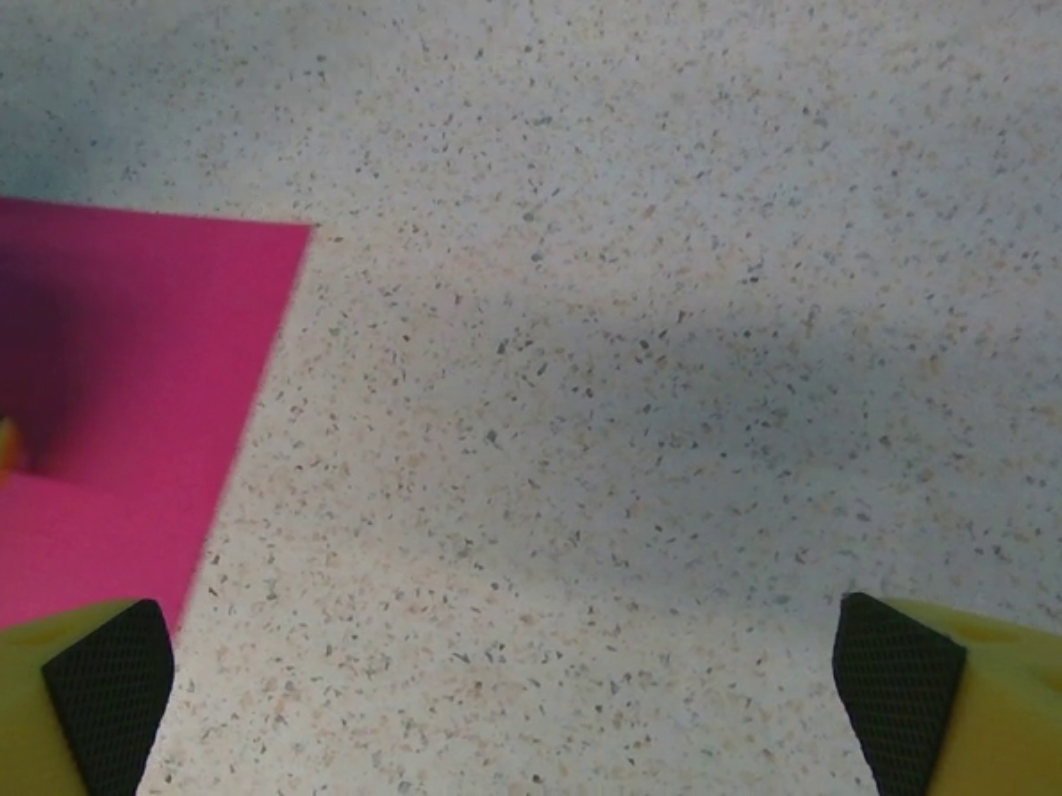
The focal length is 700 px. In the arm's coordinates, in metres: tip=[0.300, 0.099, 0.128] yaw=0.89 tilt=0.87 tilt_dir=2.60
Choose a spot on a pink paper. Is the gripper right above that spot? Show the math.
Pink paper: at (116, 331)
Going straight down, the gripper lands at: (571, 652)
Gap right in the image ≈ -0.172 m
Gap up in the image ≈ 0.119 m
Image right, in the arm's axes = (cos(yaw), sin(yaw)) = (cos(0.89), sin(0.89)) = (0.629, 0.777)
Image up, in the arm's axes = (-sin(yaw), cos(yaw)) = (-0.777, 0.629)
Move = gap right × image right + gap up × image up = -0.172 × (0.629, 0.777) + 0.119 × (-0.777, 0.629) = (-0.201, -0.059) m
Goal = tip + move = (0.300, 0.099) + (-0.201, -0.059) = (0.099, 0.040) m
Length of the move = √((-0.201)² + (-0.059)²) = 0.209 m
Lined up (within 0.02 m)? 0.209 ≥ 0.02, so no
